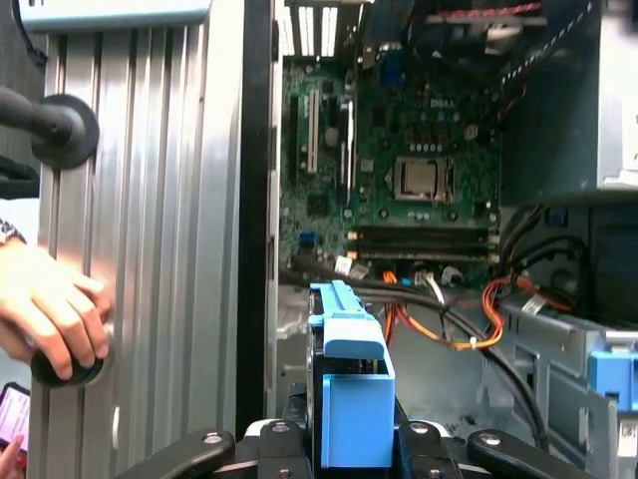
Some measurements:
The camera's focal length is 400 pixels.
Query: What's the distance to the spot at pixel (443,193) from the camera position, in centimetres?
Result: 42.3 cm
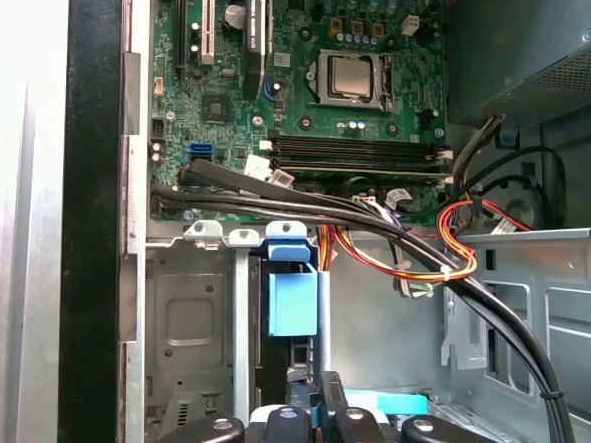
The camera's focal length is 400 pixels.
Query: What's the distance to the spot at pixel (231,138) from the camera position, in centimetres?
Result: 30.5 cm
